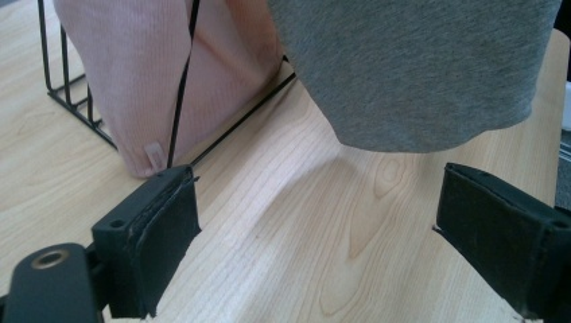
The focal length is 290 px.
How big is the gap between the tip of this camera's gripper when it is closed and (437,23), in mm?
97

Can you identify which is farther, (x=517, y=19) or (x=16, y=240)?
(x=16, y=240)

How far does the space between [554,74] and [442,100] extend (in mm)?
299

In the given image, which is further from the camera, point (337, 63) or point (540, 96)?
point (540, 96)

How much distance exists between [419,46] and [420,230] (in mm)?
140

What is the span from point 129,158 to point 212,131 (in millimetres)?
73

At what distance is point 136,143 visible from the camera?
0.192 meters

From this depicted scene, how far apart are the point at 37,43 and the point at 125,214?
1.182 feet

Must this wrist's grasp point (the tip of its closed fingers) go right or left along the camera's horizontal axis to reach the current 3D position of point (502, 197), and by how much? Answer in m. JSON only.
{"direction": "right", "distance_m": 0.041}

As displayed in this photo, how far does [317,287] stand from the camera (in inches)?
7.72

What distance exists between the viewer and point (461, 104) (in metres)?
0.162

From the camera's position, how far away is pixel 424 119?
17.7 cm

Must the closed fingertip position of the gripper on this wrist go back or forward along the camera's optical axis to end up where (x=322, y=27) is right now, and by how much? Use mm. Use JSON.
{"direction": "forward", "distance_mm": 40}

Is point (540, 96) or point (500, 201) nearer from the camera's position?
point (500, 201)

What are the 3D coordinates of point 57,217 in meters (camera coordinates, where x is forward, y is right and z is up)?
(0.209, -0.165, -0.040)

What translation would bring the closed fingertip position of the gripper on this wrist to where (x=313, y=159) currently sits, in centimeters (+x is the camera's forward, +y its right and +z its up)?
(14.0, 1.4, 0.9)

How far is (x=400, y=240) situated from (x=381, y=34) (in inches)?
5.79

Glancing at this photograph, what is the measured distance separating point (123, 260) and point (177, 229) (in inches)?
0.81

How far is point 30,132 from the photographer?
24.7cm

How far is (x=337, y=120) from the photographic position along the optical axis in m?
0.205

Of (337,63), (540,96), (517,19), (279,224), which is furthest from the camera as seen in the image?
(540,96)

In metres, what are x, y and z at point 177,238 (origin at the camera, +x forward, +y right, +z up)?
(0.082, -0.031, -0.022)

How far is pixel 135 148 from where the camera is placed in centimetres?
19.7

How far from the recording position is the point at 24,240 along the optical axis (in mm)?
199

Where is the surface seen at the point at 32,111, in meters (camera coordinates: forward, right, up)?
(0.259, -0.226, 0.045)

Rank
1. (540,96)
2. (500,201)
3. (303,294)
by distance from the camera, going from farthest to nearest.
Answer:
(540,96) > (303,294) > (500,201)

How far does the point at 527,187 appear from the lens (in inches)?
9.94
